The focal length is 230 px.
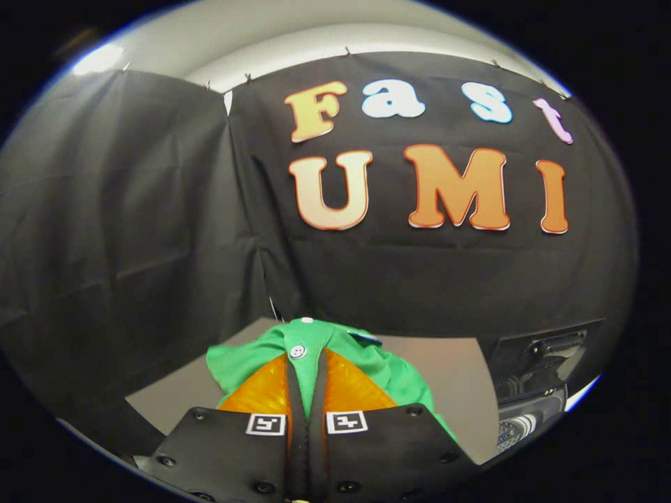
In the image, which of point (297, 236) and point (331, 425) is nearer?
point (331, 425)

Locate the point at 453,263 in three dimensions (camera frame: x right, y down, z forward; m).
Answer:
(0.450, 0.047, 0.784)

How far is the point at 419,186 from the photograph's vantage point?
78.0cm

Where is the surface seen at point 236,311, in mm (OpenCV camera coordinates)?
(-465, 326, 982)

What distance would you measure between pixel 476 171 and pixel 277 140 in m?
0.88

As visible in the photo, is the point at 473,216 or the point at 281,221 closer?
the point at 473,216

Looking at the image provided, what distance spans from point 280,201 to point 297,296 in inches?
21.90

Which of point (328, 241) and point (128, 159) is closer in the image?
point (128, 159)

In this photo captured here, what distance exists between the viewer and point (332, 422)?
60mm

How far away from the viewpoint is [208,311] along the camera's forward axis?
838 millimetres

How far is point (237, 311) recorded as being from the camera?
0.99 m

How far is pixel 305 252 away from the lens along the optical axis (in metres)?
1.04

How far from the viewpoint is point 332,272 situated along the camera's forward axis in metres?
1.01

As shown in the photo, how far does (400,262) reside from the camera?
87.1 centimetres

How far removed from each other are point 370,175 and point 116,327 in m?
1.13

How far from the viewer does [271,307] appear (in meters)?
1.20

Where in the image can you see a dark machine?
(543, 370)

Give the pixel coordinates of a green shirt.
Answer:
[393,374]

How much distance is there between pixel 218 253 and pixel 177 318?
0.37 meters
